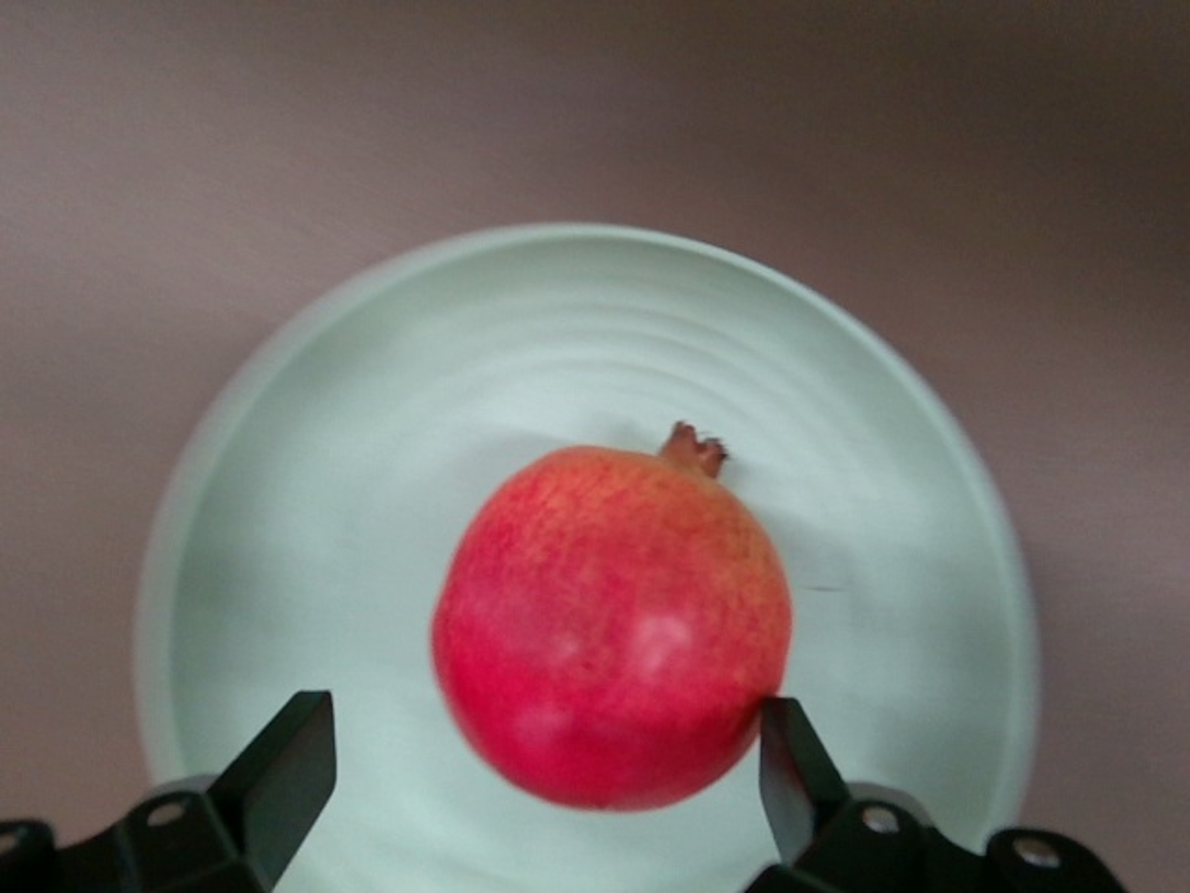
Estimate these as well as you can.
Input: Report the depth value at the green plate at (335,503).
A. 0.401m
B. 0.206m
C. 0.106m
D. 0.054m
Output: B.
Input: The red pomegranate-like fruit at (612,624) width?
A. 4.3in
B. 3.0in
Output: B.
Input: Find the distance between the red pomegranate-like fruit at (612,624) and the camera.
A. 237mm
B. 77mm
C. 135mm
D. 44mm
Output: C.
